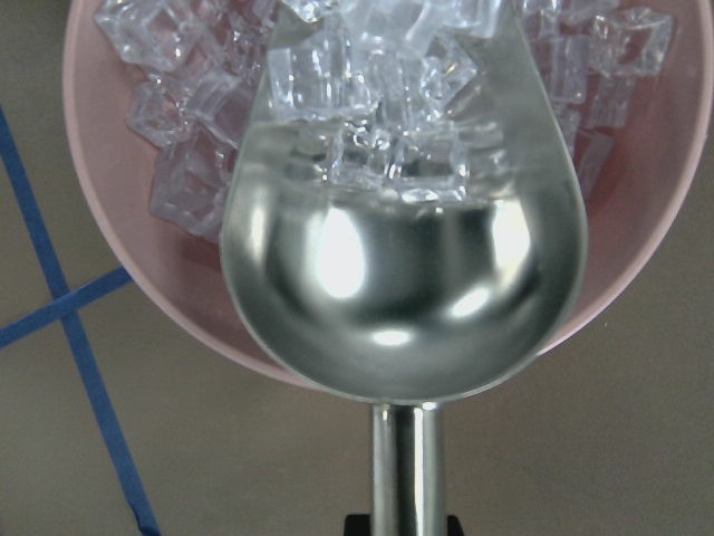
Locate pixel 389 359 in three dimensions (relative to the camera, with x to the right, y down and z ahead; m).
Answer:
(0.009, 0.025, 0.140)

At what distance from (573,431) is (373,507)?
145 mm

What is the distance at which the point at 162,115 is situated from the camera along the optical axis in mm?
196

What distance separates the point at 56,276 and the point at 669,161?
282 millimetres

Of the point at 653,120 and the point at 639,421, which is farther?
the point at 639,421

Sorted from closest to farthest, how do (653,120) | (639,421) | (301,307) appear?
(301,307) → (653,120) → (639,421)

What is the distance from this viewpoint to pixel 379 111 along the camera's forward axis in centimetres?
16.4

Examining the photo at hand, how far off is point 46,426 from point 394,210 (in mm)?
219

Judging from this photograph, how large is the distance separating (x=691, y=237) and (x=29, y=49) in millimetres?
361

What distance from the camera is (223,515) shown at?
0.800 ft

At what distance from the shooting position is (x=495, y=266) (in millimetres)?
153

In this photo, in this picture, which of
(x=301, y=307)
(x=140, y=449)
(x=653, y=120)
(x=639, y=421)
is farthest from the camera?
(x=140, y=449)

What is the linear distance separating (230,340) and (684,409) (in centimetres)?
20.0

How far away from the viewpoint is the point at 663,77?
173 millimetres

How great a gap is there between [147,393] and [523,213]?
0.656 ft

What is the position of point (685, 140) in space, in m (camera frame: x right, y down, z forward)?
(0.103, -0.040, 0.162)

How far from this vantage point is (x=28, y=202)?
0.279m

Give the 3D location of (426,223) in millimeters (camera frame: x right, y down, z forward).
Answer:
(21, -13, 160)

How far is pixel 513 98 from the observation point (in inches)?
6.58

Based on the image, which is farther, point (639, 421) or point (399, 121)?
point (639, 421)

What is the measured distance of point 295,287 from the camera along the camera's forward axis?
0.495ft

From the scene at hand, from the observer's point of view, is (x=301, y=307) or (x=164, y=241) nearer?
(x=301, y=307)

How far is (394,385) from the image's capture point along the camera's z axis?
133mm
